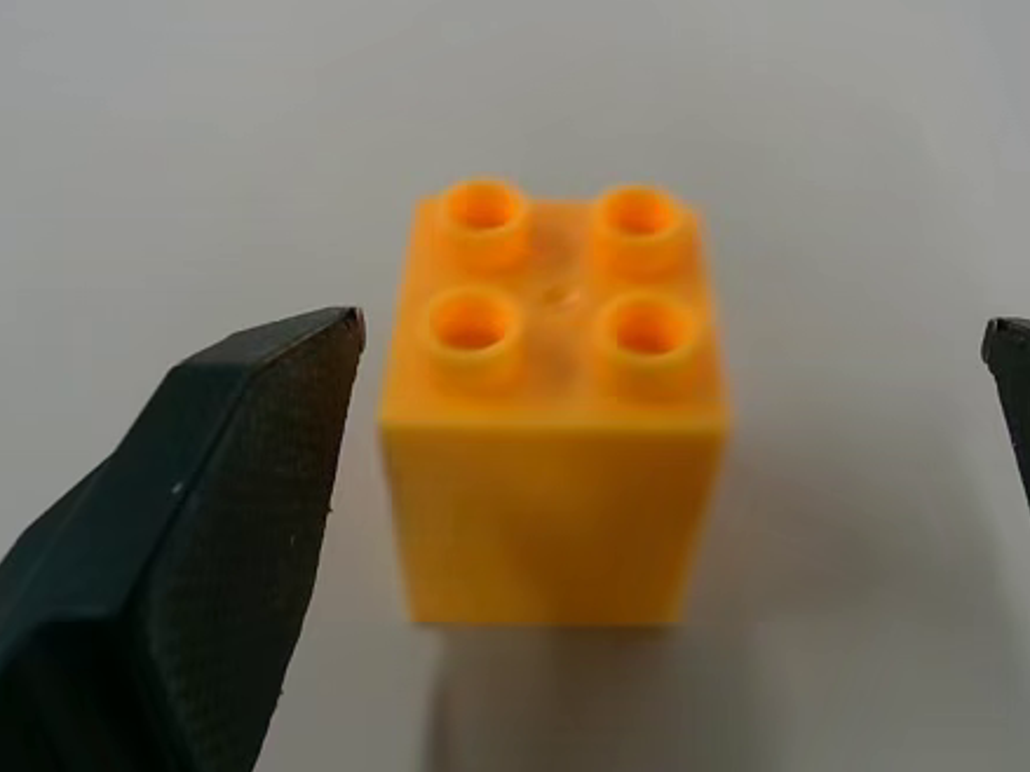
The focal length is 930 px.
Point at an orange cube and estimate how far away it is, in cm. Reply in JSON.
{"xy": [554, 402], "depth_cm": 8.6}
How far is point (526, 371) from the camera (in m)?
0.09
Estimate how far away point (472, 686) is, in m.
0.10
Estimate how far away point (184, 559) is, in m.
0.06
